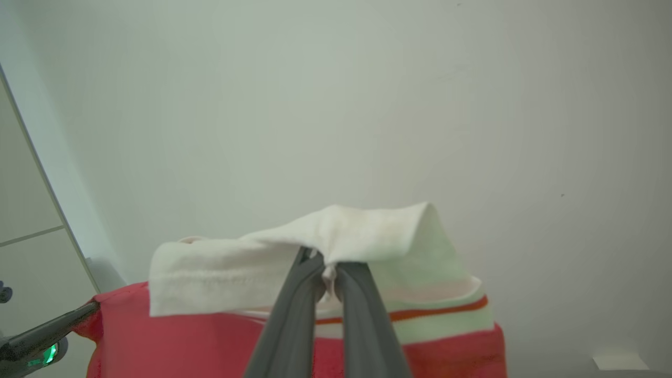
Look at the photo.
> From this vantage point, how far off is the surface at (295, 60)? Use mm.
Approx. 612mm
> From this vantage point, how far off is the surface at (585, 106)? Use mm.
Approx. 440mm
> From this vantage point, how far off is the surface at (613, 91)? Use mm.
Approx. 418mm
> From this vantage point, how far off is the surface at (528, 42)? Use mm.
Approx. 453mm
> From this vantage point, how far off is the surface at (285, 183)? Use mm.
Approx. 694mm
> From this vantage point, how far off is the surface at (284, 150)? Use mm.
Approx. 672mm
